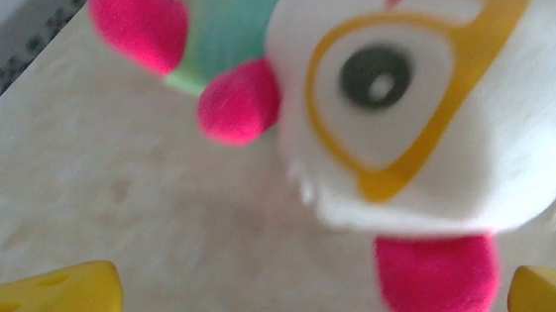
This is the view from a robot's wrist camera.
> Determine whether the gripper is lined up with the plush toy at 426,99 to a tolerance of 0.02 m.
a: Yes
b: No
b
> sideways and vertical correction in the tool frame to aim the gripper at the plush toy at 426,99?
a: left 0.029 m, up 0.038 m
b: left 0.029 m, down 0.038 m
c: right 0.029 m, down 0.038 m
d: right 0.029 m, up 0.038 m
d
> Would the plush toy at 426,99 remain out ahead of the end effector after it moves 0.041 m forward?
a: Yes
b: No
b
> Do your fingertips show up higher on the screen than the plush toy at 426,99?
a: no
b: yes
a
